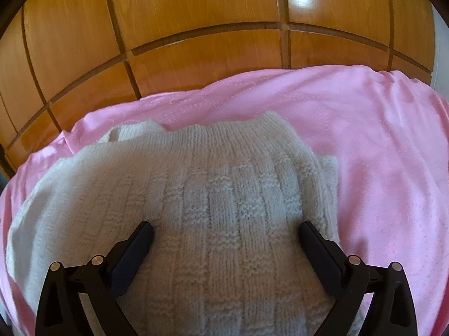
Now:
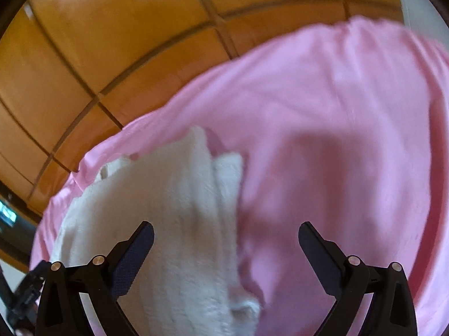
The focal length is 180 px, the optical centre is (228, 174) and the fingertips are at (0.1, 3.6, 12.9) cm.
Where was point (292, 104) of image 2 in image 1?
[357, 127]
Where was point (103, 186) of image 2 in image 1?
[110, 150]
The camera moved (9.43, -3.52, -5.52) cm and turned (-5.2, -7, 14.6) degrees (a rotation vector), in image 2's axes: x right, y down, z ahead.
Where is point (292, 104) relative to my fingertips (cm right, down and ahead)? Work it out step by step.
Match in image 1: (357, 127)
Lens distortion: too large to triangulate
Estimated depth ≈ 22.7 cm
Right of the camera ≈ 9.0 cm
Down from the camera ≈ -9.9 cm
Offset = (right, down, depth) - fingertips = (9.0, -9.9, 22.7) - (0.1, 3.6, 12.9) = (8.9, -13.5, 9.8) cm
If I closed now, would that point be between the fingertips? no
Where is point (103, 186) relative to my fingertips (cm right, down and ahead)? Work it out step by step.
Match in image 1: (110, 150)
Lens distortion: too large to triangulate
Estimated depth ≈ 25.2 cm
Right of the camera ≈ -21.4 cm
Down from the camera ≈ 2.1 cm
Offset = (right, down, depth) - fingertips = (-21.4, 2.1, 25.2) - (0.1, 3.6, 12.9) = (-21.5, -1.5, 12.3) cm
If I closed now, would that point be between the fingertips? no
